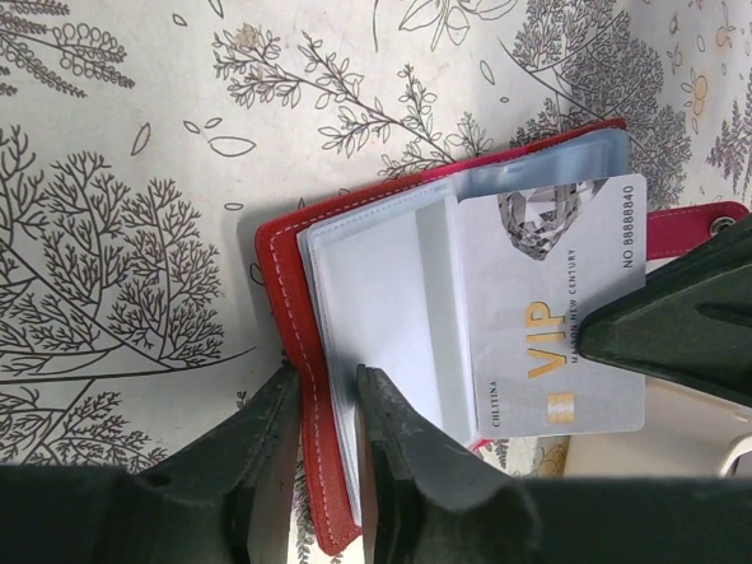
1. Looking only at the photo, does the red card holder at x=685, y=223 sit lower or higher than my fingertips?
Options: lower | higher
higher
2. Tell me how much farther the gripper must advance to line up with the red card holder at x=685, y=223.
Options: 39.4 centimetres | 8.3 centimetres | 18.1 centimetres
8.3 centimetres
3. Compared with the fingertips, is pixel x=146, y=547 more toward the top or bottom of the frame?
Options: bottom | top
bottom
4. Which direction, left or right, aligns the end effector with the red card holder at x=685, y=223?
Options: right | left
right
